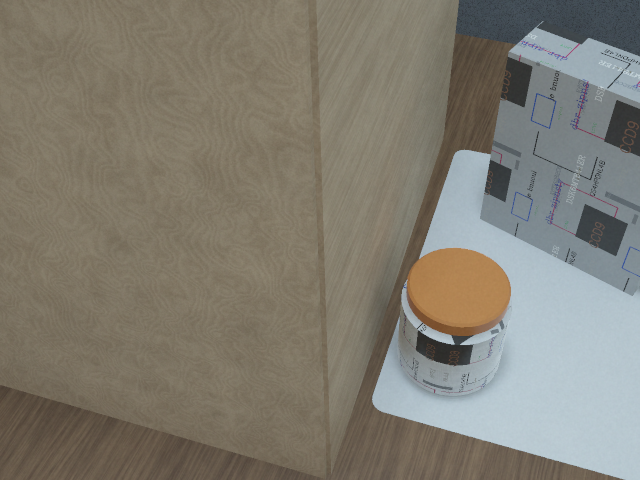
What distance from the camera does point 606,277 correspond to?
2.447ft

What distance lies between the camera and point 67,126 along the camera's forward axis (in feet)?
1.38

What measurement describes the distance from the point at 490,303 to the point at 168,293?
0.825ft

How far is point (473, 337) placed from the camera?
61.3 cm

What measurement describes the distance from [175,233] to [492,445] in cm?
33.2

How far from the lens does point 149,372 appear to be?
0.59 metres

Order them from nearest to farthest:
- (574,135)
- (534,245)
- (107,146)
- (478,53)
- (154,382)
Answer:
(107,146)
(154,382)
(574,135)
(534,245)
(478,53)

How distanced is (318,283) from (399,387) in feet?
0.83

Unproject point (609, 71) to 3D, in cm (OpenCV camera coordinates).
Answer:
(23.2, -13.5, 64.2)

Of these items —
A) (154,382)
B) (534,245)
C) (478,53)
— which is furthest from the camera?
(478,53)

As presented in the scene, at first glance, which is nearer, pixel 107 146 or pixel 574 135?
pixel 107 146

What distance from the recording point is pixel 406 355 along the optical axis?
0.66m

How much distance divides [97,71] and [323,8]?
0.394 ft

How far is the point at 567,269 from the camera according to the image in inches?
30.07

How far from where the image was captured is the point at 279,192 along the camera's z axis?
40.7 centimetres

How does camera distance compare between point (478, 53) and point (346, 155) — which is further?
point (478, 53)

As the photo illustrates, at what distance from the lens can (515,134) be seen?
0.71m

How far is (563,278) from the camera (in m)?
0.76

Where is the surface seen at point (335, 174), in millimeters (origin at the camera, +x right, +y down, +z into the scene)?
(8, -35, 424)

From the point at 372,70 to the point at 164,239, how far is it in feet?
0.51

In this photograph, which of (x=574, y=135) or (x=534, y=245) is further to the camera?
(x=534, y=245)

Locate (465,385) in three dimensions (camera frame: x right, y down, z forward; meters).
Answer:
(0.119, 0.119, 0.655)

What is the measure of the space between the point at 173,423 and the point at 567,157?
1.311ft
